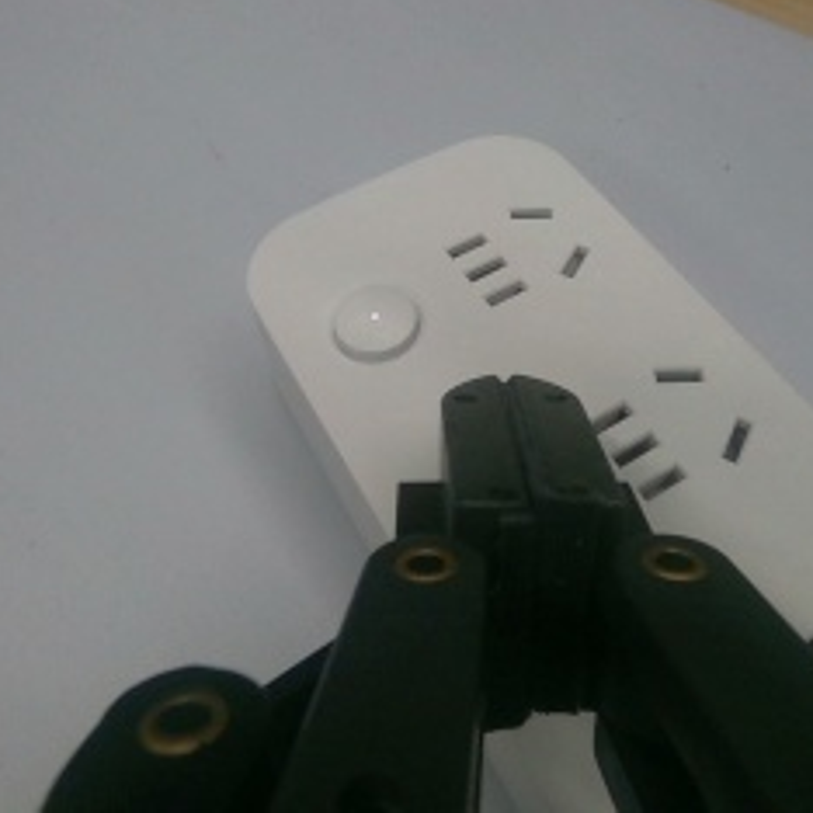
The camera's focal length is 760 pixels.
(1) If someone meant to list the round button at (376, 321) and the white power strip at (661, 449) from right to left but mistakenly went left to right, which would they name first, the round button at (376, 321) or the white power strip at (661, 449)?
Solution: the round button
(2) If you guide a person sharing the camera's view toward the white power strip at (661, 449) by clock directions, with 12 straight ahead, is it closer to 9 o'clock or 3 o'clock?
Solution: 3 o'clock
